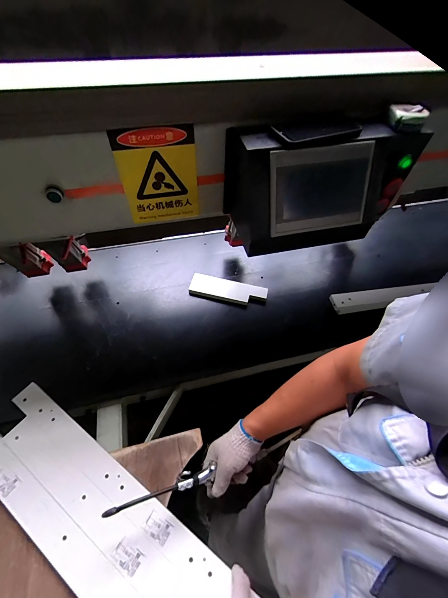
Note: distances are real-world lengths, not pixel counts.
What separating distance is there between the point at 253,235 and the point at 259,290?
12.95 inches

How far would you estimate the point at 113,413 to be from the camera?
2.140 feet

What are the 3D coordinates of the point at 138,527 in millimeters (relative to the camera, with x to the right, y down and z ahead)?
(-160, 428, 496)

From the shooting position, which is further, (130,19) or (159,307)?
(130,19)

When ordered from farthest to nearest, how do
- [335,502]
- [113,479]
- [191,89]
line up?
[113,479]
[191,89]
[335,502]

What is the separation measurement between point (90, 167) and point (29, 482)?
619 millimetres

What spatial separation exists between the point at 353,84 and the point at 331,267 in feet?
1.63

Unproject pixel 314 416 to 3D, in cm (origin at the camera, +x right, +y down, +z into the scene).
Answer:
(15.8, 20.5, 46.1)

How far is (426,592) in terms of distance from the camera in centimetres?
16.8

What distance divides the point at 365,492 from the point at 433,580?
60mm

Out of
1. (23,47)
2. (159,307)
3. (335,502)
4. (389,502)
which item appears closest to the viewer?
(389,502)

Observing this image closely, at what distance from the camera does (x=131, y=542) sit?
1.593 feet

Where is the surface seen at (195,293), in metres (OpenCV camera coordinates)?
(-0.087, -0.016, 0.822)

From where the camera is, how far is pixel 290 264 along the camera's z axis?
2.875 ft

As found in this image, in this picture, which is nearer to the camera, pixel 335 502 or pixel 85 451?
pixel 335 502

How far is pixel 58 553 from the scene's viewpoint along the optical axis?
0.47 metres

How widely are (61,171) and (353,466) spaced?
1.998 feet

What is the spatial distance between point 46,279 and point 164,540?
77.7 centimetres

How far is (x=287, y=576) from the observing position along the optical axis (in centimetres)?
36.2

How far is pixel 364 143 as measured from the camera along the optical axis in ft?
1.52

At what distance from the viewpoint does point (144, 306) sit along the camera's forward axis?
0.80 m

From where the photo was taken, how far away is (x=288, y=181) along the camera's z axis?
19.81 inches

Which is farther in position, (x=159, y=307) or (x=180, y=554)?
(x=159, y=307)
